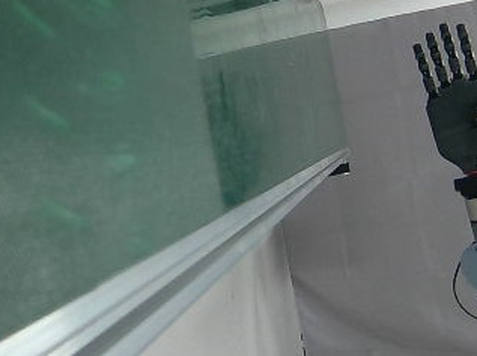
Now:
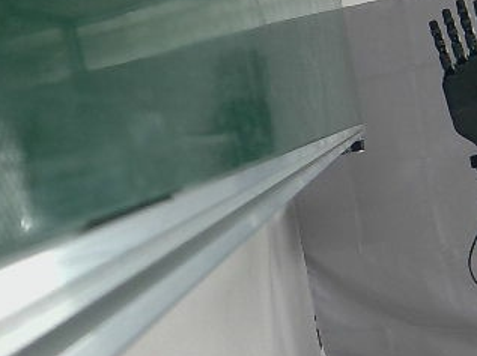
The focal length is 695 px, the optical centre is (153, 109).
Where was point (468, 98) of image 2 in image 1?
[452, 122]
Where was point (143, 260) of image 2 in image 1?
[57, 354]
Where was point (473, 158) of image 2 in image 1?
[457, 181]
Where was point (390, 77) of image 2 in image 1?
[376, 98]
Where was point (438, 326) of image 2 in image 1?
[425, 349]
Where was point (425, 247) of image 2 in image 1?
[411, 268]
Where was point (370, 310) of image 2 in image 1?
[357, 332]
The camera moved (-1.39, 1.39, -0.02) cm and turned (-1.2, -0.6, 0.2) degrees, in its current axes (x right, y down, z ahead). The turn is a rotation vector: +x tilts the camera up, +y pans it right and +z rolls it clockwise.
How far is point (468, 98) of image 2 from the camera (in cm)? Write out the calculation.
In image 1: (452, 122)
Lens distortion: small
With the camera's turn undone = (452, 122) rotated by (1.2, 0.6, -0.2) degrees = (461, 106)
Shift in y = 106 − 98 = 8 px, too small to triangulate
Depth ≈ 120.8 cm
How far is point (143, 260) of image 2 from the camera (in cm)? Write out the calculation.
In image 1: (57, 354)
Lens distortion: small
With the camera's turn undone = (57, 354) rotated by (1.2, 0.6, -0.2) degrees = (66, 338)
Shift in y = 338 − 260 = 78 px
Pixels from centre = 338 − 109 = 229 px
Depth = (focal length × move down − pixels from centre × move ahead) / shift = (695 × 1.39 − 229 × (-0.02)) / 78 = (966.05 − (-4.58)) / 78 = 970.63 / 78 = 12.4 cm
